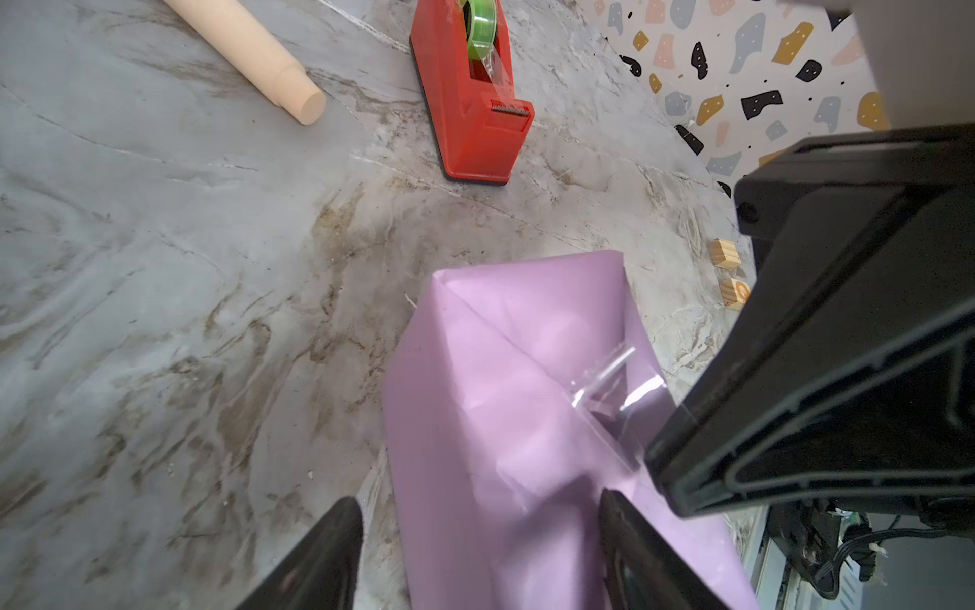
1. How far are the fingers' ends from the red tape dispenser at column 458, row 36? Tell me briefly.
About 11.6 inches straight-line.
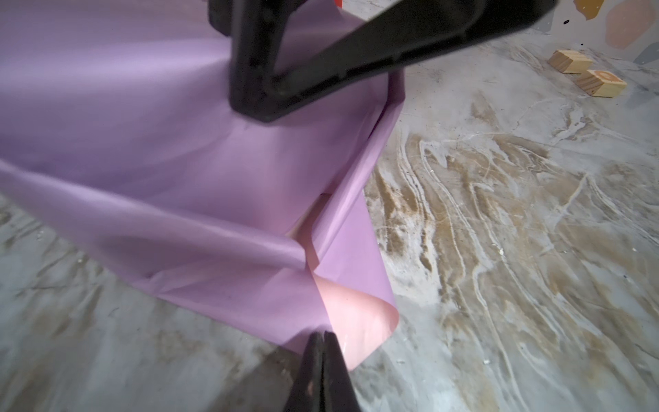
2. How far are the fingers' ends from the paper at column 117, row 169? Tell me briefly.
About 3.6 inches straight-line.
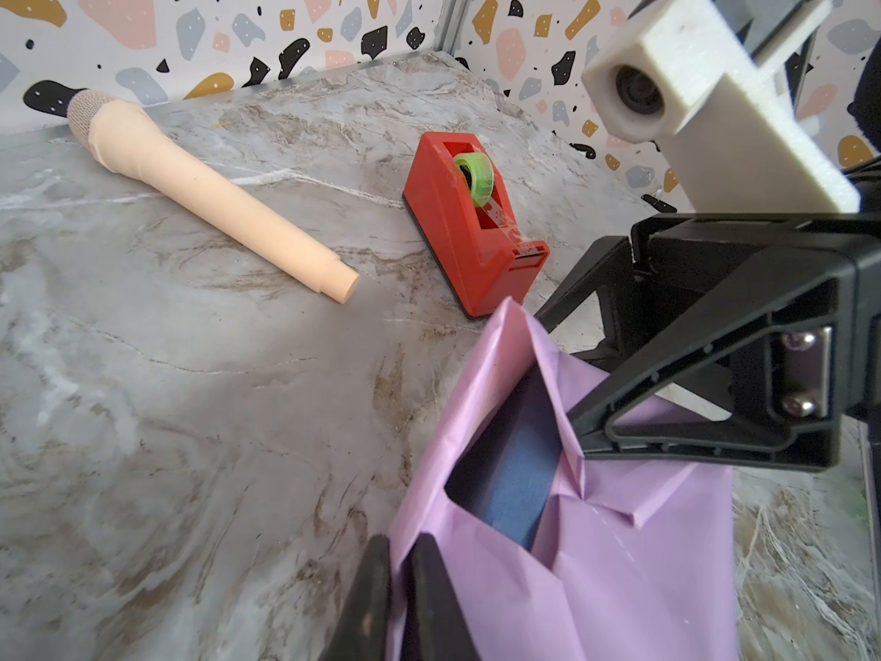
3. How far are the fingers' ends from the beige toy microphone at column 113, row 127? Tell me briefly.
About 12.9 inches straight-line.
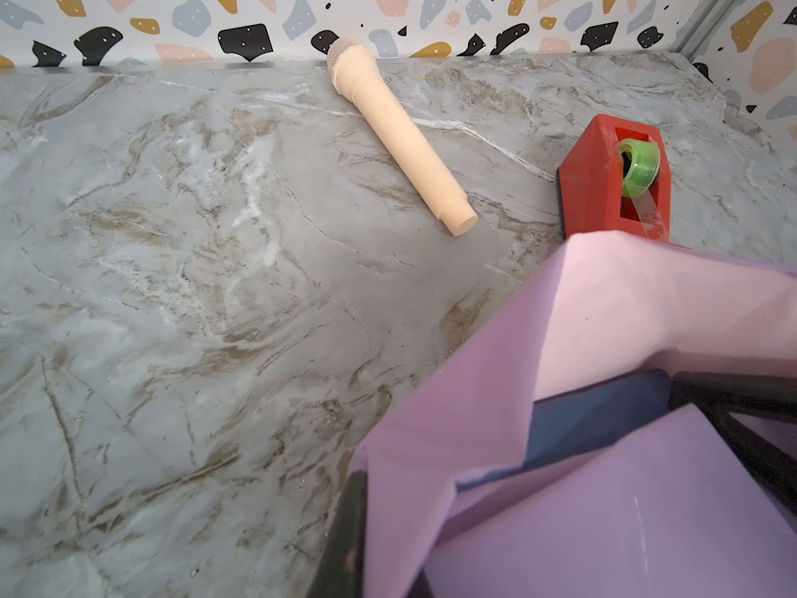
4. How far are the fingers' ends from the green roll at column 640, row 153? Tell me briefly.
About 12.6 inches straight-line.
